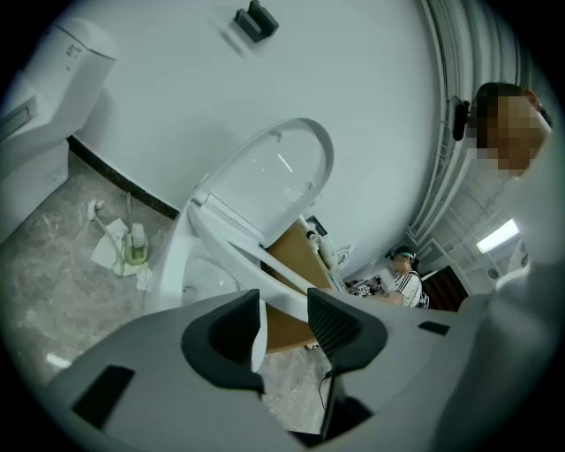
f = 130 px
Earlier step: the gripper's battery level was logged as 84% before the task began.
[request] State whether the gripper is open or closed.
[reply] The gripper is open, with a gap between its two black fingertips.
[request] Compute the depth of the point at (253,111) in camera coordinates. Report lengths in inches.
[reply] 19.9 inches from the camera.
[request] From the camera, how far is the point at (327,160) in inches?
[reply] About 21.6 inches.
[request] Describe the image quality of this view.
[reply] The image is slightly soft, with wide-angle fisheye distortion and dark corners.
[request] Depth estimate for the point at (325,283), please. Report lengths in inches.
[reply] Estimated at 17.9 inches.
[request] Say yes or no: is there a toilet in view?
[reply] Yes, there is.
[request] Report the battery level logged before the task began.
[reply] 84%
[request] Checking: how far is the seat at (239,243) from my camera right now in inches?
[reply] 19.8 inches.
